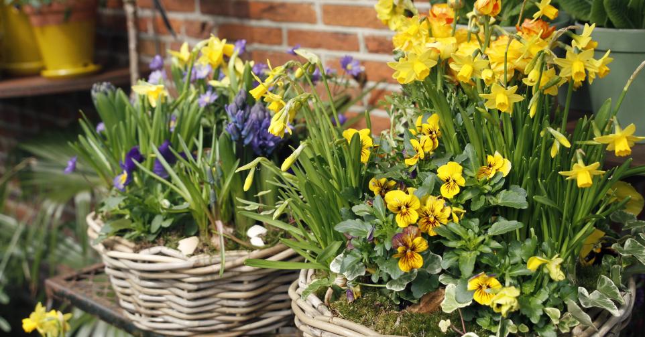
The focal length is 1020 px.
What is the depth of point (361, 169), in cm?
147.9
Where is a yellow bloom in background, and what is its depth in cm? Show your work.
Position in the image: (413, 67)
Endpoints: (392, 74), (434, 59)
Size in pixels = √((434 − 392)² + (74 − 59)²) = 45 px
True size ≈ 6.0 cm
Distance = focal length × true size / size in pixels = 1020 × 6.0 / 45 = 136.0 cm
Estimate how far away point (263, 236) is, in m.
1.668
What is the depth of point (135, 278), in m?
1.686
